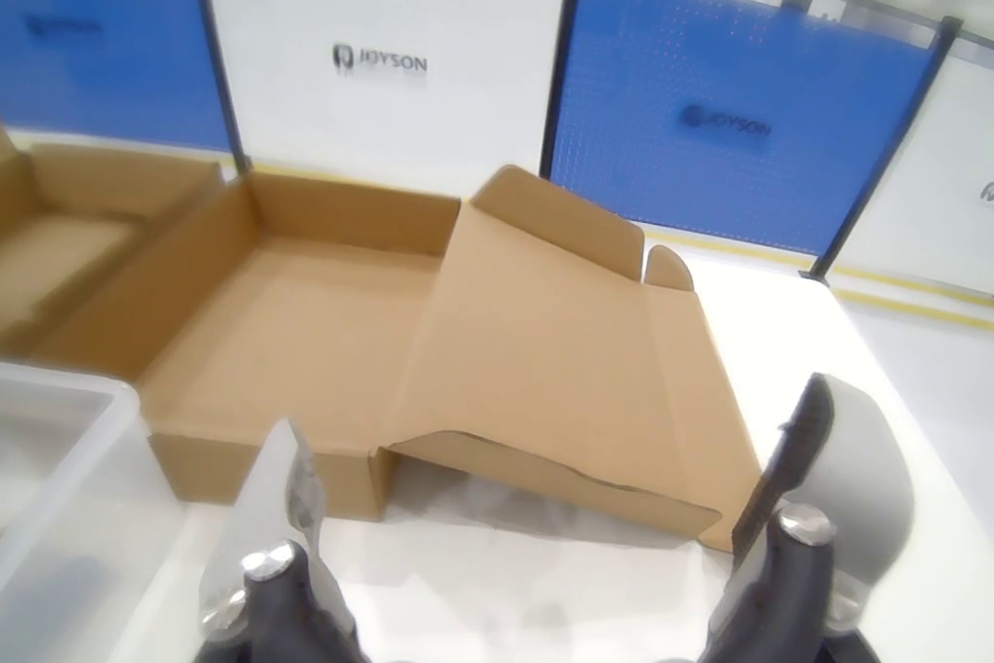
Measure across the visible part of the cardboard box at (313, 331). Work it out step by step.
True span ≈ 49.3 cm
Endpoints: (75, 312), (722, 366)
Span in pixels = sqrt((722 - 75)^2 + (366 - 312)^2) = 649 px
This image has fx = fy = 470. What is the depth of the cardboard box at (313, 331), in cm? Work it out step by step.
Distance = focal length * true span / span in pixels = 470 * 49.3 / 649 = 35.7 cm
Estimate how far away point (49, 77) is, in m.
2.031
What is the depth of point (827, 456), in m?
0.079
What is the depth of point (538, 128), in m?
2.099
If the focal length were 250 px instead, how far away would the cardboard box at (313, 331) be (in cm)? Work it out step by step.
Distance = focal length * true span / span in pixels = 250 * 49.3 / 649 = 19.0 cm
